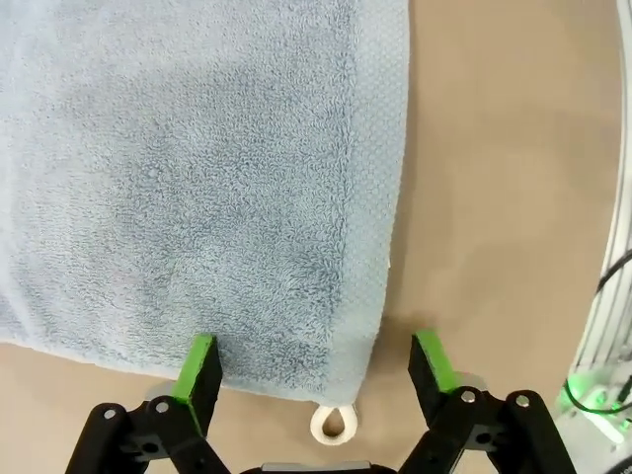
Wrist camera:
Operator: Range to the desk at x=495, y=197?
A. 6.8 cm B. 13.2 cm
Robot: B
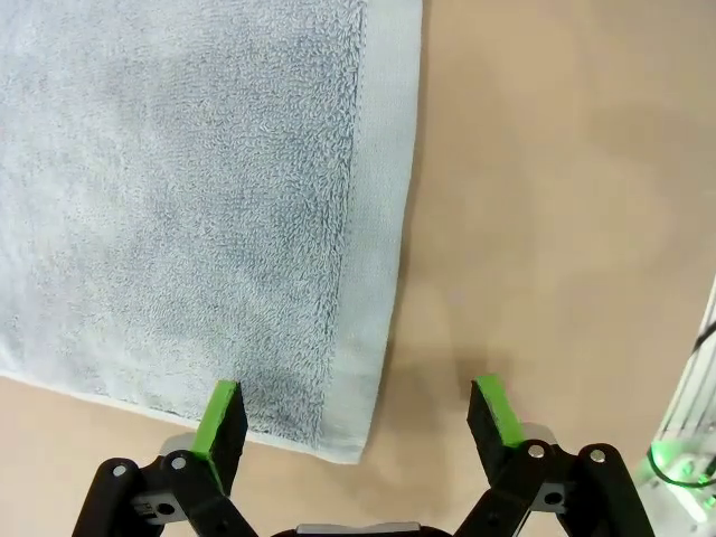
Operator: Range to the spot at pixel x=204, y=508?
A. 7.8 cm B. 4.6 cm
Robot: A
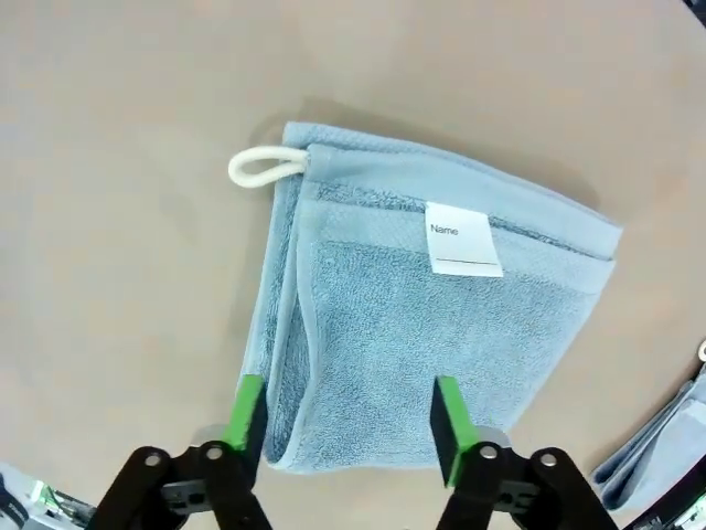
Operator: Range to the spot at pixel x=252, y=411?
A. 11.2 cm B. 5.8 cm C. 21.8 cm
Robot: A
